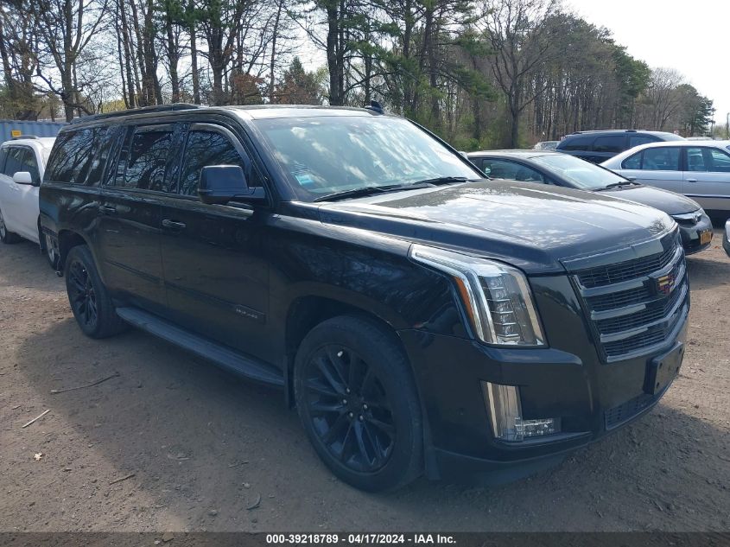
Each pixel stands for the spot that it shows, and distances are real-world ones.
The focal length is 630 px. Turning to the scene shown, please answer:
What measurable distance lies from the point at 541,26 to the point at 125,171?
3943 centimetres

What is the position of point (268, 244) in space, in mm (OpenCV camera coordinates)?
(-554, -168, 3600)

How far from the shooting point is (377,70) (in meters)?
29.6

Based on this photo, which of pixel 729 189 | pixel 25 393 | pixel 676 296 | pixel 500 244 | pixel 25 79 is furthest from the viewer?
pixel 25 79

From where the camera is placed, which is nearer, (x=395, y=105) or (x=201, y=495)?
(x=201, y=495)

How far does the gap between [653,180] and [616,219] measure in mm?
8638

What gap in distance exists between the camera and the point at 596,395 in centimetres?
273

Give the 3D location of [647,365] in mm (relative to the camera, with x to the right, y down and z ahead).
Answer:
(1315, 430, 2926)

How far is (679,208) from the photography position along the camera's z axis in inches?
304

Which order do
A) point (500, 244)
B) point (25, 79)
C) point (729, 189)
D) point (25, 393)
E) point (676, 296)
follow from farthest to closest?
1. point (25, 79)
2. point (729, 189)
3. point (25, 393)
4. point (676, 296)
5. point (500, 244)

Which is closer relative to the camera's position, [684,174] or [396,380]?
[396,380]

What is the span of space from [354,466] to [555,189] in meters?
2.14

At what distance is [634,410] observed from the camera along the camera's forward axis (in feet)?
9.75

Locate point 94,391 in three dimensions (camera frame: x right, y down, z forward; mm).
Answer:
(-2047, 889, 4758)

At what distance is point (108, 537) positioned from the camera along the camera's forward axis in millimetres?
3023

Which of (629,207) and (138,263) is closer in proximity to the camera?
(629,207)

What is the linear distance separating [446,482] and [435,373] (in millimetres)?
624

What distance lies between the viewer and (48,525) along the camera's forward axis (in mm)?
3137

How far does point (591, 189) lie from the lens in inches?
304

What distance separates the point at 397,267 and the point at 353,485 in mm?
1207

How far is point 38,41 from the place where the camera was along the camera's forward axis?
88.4 ft

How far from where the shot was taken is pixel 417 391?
288cm

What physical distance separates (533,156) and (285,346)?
5.71 meters
